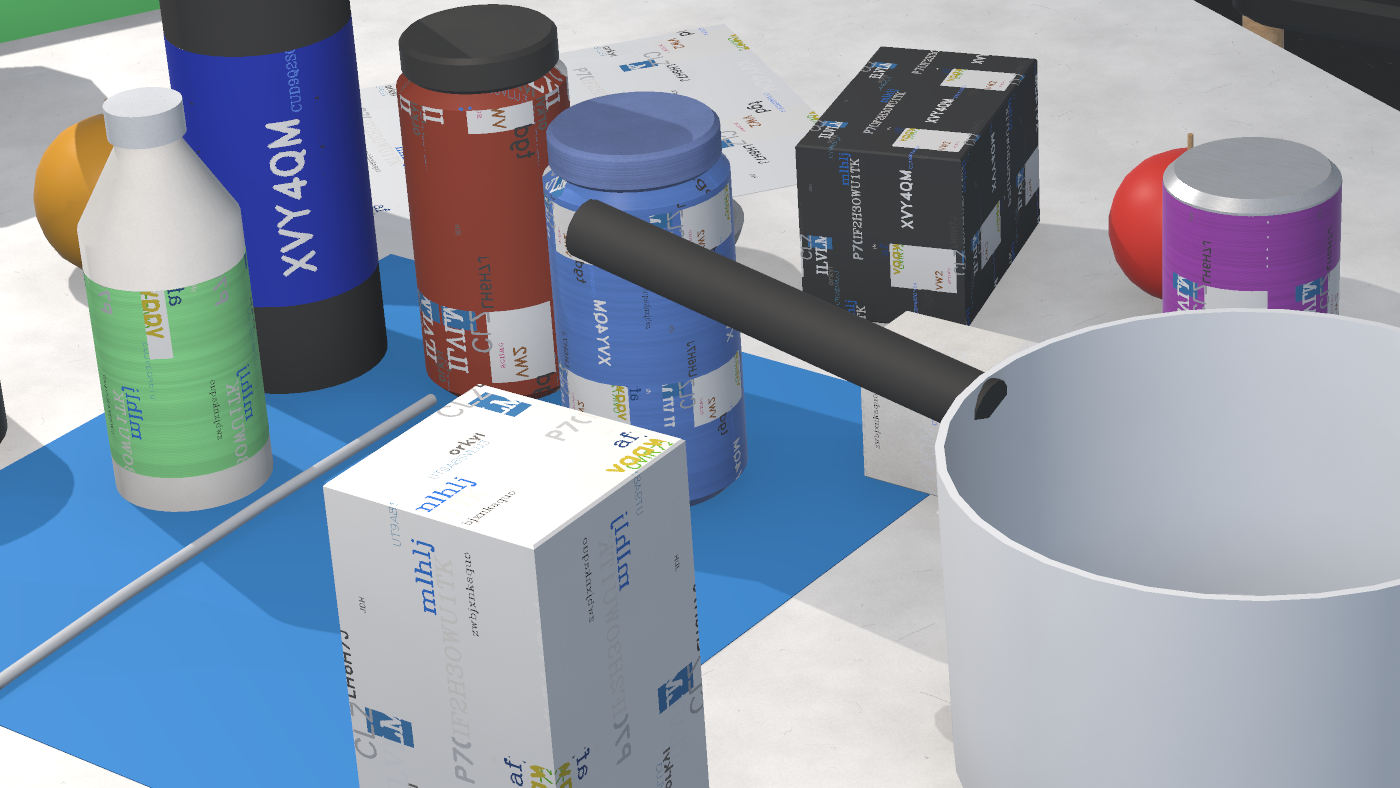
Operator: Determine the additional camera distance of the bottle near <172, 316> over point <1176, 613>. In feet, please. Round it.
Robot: 1 ft.
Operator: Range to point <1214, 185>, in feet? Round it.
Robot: 4 ft.
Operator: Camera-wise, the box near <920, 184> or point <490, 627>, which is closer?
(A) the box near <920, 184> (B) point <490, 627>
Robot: B
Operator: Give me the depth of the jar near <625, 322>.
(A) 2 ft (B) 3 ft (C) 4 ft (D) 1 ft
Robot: C
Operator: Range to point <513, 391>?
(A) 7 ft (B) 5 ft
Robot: B
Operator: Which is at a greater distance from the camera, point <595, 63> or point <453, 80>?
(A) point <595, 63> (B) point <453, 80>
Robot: A
